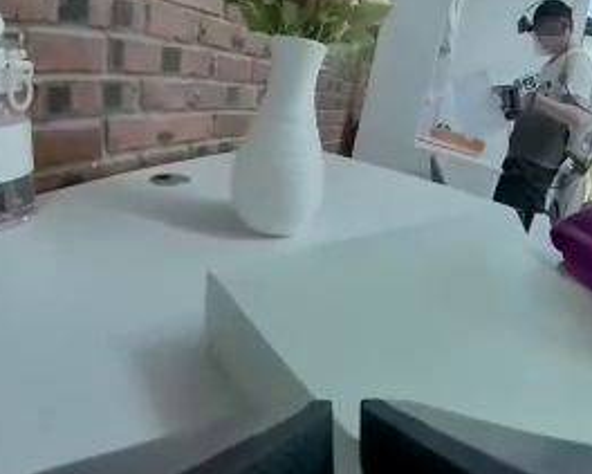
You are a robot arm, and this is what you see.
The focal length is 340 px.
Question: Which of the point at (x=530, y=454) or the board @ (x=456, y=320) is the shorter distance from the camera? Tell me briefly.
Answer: The point at (x=530, y=454), it seems.

